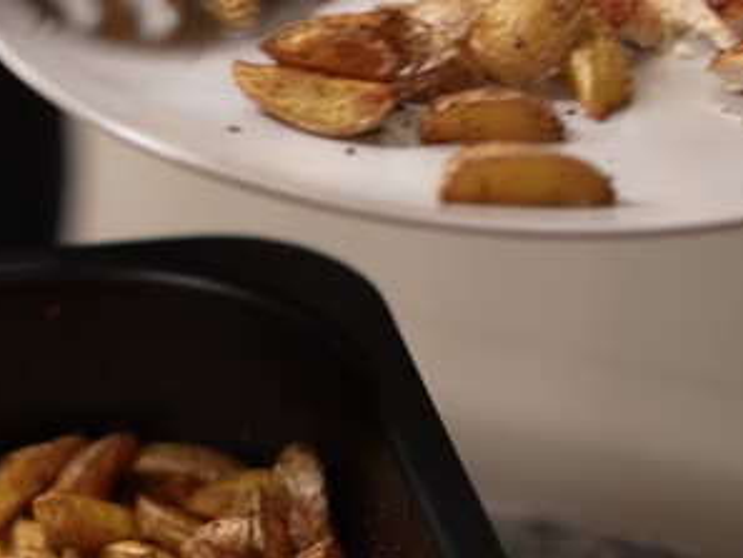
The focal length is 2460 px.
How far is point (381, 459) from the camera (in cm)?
99.7
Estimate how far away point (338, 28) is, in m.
0.87
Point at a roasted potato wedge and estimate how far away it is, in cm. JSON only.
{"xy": [521, 178], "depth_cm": 78.9}
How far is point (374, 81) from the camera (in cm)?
87.4
